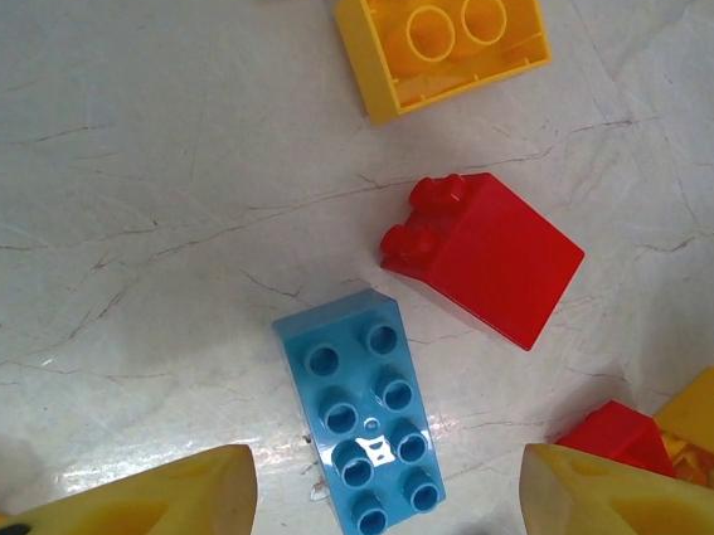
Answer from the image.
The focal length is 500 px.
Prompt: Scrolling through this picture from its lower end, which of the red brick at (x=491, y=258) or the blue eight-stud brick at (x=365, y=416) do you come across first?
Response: the blue eight-stud brick

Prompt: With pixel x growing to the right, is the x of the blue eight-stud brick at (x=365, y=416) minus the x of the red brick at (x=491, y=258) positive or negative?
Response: negative

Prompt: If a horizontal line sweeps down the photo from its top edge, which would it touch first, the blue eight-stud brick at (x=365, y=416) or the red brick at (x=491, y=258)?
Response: the red brick

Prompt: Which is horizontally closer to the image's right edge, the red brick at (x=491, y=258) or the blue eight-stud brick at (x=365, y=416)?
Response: the red brick

